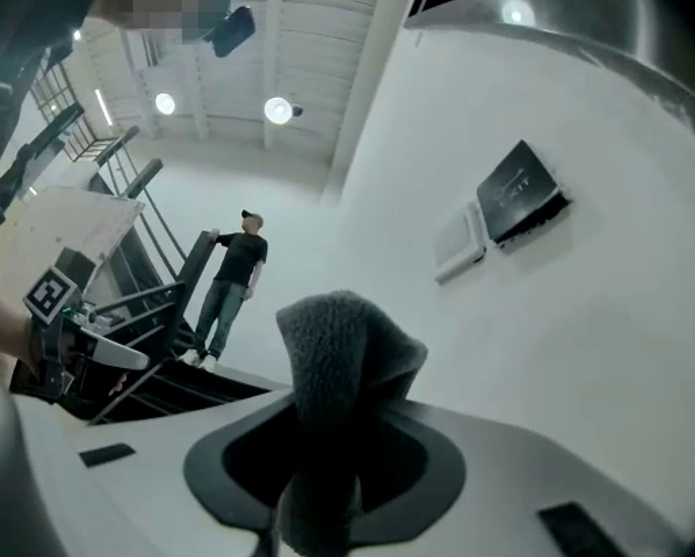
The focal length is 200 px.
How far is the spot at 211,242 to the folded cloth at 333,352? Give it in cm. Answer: Approximately 214.7 centimetres.
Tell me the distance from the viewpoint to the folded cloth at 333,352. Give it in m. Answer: Approximately 0.085 metres.
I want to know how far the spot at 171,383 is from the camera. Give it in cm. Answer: Approximately 106.3 centimetres.
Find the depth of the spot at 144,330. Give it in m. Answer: Approximately 1.160 metres.
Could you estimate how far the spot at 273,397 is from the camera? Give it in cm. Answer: Approximately 7.9 centimetres.
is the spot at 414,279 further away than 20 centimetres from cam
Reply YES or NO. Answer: YES.
